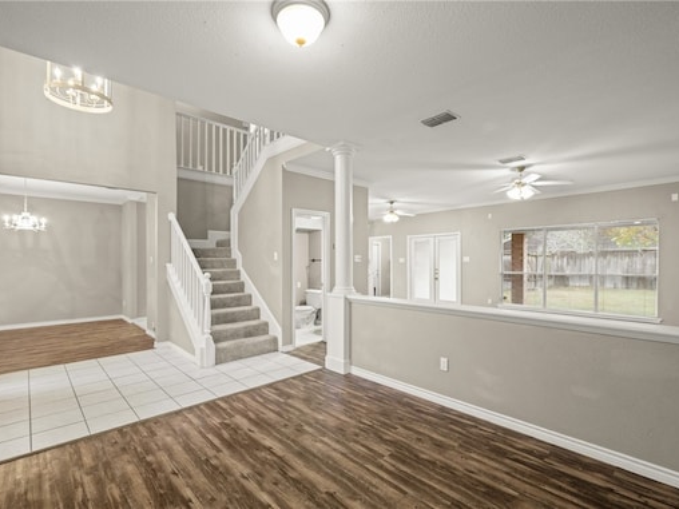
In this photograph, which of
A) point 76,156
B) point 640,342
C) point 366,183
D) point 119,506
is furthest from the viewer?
point 366,183

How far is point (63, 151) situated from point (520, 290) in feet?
28.3

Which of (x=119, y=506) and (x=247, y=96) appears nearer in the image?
(x=119, y=506)

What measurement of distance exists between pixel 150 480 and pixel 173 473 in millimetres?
130

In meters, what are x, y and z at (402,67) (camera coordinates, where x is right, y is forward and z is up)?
(0.44, 2.39, 1.31)

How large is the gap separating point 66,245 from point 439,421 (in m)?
7.89

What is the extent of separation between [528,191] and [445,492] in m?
4.26

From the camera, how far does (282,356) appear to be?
15.6 ft

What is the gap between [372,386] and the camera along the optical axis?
3.66 metres

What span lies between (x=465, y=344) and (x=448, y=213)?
6411 mm

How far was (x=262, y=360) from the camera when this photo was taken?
4546 millimetres

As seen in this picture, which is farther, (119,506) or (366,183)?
(366,183)

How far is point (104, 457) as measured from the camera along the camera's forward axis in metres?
2.34

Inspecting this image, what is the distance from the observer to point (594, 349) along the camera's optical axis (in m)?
2.39

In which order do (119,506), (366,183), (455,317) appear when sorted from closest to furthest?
(119,506) → (455,317) → (366,183)

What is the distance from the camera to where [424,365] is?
11.1 ft

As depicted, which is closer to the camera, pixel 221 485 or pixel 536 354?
pixel 221 485

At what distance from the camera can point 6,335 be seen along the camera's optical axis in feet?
19.1

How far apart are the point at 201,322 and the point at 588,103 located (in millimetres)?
4693

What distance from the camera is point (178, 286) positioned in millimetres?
4832

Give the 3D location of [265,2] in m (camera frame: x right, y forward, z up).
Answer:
(-0.39, 1.76, 1.32)

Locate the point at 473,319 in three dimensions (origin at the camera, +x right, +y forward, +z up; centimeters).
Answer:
(118, 302, -58)

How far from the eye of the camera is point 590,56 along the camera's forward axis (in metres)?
2.29
